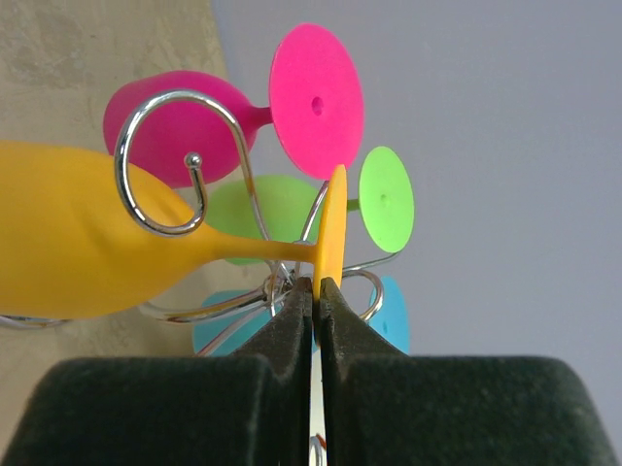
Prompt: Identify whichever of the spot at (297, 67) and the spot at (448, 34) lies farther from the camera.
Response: The spot at (448, 34)

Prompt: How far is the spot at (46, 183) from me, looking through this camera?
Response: 145 mm

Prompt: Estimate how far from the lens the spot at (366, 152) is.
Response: 551 mm

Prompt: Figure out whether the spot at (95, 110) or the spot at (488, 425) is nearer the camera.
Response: The spot at (488, 425)

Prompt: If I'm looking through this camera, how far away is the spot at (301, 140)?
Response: 186 mm

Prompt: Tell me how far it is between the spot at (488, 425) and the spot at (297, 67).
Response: 179 mm

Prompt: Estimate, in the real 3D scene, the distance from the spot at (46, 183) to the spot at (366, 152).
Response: 454 mm

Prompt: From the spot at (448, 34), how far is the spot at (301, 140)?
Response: 360 mm

